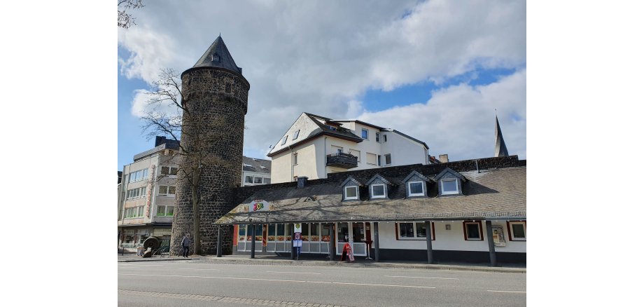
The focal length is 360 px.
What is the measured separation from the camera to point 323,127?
32406 millimetres

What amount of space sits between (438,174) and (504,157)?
352 cm

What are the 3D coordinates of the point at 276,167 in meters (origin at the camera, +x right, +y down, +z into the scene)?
(-4.91, 1.46, 38.06)

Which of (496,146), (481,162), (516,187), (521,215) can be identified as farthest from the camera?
(496,146)

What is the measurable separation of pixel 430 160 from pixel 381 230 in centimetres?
2679

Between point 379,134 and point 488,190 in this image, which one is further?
point 379,134

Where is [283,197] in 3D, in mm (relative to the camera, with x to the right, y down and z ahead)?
(-2528, 2899, 23547)

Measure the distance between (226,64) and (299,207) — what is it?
14418 millimetres

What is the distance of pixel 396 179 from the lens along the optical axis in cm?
2025

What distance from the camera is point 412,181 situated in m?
18.2

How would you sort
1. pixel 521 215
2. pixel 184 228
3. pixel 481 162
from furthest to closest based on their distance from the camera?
pixel 184 228 → pixel 481 162 → pixel 521 215

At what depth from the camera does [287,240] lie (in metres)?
21.2

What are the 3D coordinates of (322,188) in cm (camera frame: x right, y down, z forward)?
(2, 223, 2289)

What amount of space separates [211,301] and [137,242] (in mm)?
41491

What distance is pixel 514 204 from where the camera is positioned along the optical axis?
45.9 ft

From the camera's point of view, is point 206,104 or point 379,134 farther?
point 379,134

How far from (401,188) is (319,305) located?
1350 centimetres

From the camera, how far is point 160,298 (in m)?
7.27

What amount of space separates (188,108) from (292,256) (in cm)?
1492

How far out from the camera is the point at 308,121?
3488cm

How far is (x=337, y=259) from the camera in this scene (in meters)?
17.9

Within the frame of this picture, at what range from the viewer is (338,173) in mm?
23297

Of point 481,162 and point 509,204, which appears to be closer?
point 509,204
